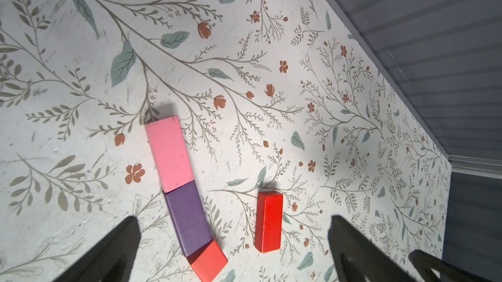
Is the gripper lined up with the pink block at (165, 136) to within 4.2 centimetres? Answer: No
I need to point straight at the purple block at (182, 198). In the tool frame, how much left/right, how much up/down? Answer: It's 4.5 centimetres left and 5.9 centimetres down in the gripper's frame.
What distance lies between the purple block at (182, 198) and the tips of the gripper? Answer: It measures 9.9 centimetres.
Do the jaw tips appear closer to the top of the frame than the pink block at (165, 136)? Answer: No.
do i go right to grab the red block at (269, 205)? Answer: Yes
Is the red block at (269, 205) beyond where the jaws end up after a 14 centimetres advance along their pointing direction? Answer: No
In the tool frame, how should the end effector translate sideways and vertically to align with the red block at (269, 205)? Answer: The alignment correction needed for the red block at (269, 205) in gripper coordinates is 4.3 centimetres right and 10.6 centimetres down.
